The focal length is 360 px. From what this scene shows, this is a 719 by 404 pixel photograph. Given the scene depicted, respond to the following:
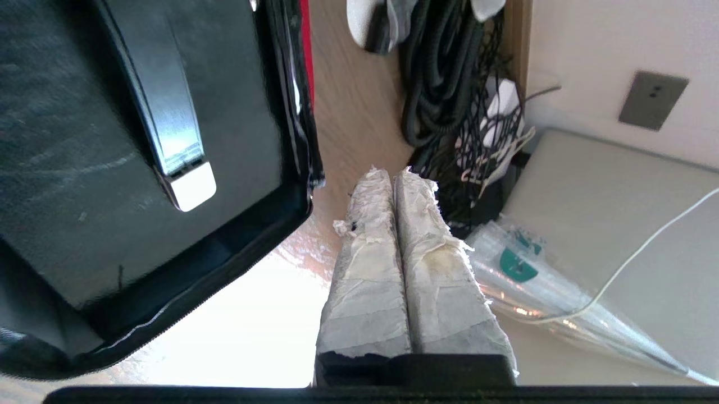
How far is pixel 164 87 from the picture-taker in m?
0.17

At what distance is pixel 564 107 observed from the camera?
962mm

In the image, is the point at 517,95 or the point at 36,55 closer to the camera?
the point at 36,55

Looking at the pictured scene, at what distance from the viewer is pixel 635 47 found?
29.66 inches

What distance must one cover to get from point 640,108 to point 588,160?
0.17m

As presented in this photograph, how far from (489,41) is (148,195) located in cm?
79.0

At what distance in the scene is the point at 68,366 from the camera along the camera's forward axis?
0.17 meters

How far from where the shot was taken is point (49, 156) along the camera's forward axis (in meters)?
0.15

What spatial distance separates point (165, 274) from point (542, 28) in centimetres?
92.4

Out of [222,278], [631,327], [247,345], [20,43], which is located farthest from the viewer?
[631,327]

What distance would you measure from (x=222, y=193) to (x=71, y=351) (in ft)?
0.37

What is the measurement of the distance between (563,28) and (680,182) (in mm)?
469

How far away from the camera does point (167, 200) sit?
20.7 cm

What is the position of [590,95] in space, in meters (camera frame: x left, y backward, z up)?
(-0.556, -0.893, 0.260)

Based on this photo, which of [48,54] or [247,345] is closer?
[48,54]

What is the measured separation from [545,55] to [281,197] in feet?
2.80

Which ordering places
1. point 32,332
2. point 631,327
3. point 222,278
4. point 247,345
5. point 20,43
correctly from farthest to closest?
point 631,327, point 247,345, point 222,278, point 32,332, point 20,43

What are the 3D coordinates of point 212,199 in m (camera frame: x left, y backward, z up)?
(0.098, -0.233, 0.001)

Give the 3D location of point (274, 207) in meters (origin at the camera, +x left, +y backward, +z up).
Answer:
(0.068, -0.276, -0.005)

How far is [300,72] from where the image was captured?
0.25 m

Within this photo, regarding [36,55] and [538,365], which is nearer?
[36,55]

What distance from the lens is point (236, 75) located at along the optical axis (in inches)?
8.35

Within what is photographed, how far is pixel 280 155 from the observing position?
26.9cm
